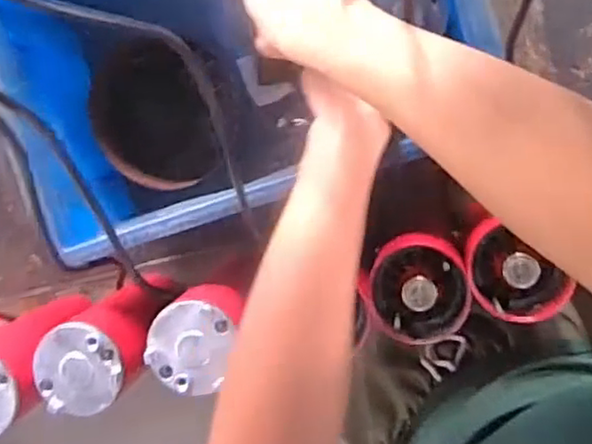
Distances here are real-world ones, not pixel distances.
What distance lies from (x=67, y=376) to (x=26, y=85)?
9.85 inches

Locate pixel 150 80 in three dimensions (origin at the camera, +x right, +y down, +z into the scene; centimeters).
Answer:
(-13.4, -13.5, 58.4)

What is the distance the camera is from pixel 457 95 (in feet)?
0.973

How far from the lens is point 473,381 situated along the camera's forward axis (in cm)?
55.7

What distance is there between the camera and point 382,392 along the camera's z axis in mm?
636

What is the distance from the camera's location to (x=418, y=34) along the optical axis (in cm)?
34.1

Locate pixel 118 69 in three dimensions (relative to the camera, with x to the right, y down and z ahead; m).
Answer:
(-0.165, -0.145, 0.587)

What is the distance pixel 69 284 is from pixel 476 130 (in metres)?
0.599

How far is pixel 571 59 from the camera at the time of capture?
1.866ft

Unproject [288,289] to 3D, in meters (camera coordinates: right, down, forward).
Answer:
(-0.003, 0.039, 0.384)

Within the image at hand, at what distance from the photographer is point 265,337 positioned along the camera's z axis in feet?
1.207

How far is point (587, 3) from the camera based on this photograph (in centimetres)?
55.4

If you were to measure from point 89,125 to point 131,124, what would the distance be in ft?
0.155

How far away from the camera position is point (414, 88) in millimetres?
321

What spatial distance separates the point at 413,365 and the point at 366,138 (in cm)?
27.3

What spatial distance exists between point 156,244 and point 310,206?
0.341 meters

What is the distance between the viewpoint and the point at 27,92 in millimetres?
555

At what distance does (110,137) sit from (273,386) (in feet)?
1.129
